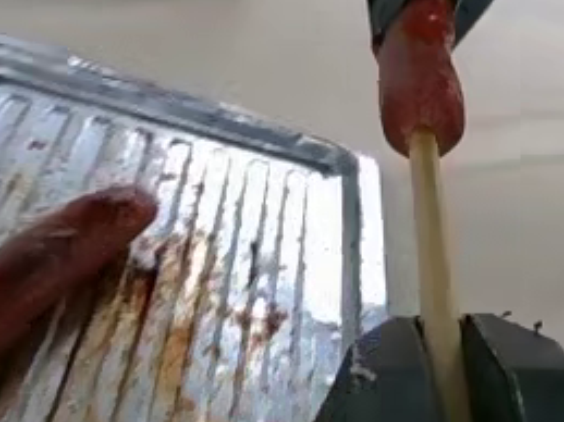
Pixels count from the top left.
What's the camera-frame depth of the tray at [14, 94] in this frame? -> Around 28.2 cm
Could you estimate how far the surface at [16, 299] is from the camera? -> Around 20.0 cm
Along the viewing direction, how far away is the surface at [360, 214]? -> Around 26.6 cm
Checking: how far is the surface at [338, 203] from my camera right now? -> Around 27.3 cm
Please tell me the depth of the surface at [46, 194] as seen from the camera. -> Around 24.5 cm
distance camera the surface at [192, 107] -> Around 29.2 cm
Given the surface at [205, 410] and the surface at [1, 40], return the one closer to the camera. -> The surface at [205, 410]
